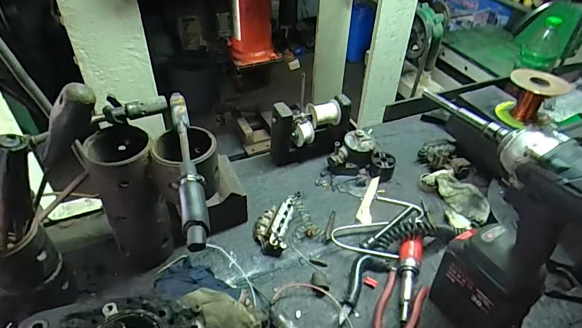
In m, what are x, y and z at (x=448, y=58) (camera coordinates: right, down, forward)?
(0.634, -0.425, 1.575)

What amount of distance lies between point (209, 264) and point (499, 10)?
175.7cm

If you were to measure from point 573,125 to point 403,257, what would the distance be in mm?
387

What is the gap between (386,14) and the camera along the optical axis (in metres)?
0.961

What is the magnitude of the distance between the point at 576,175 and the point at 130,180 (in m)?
0.522

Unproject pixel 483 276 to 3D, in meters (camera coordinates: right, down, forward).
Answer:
(0.251, 0.147, 0.512)

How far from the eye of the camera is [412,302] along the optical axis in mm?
619

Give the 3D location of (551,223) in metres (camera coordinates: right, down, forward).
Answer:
(0.284, 0.065, 0.426)

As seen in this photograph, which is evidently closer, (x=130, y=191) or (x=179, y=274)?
(x=130, y=191)

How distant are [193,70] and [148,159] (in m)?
2.312

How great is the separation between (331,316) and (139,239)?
32.6 cm

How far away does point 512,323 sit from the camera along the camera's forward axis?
1.732 feet

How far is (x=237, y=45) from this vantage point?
0.994 metres

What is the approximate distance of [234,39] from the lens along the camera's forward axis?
995 mm

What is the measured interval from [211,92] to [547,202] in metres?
2.555

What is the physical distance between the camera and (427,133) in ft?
3.310

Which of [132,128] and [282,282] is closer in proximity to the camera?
[132,128]

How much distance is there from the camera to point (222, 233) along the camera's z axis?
2.399 feet

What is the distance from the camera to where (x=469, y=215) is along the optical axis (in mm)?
771

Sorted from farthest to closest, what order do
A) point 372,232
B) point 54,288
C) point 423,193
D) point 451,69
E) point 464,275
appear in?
point 451,69 > point 423,193 > point 372,232 > point 54,288 > point 464,275

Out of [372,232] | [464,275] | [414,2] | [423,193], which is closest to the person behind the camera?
[464,275]

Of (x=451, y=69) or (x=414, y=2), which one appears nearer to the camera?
(x=414, y=2)

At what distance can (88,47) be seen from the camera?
0.722m
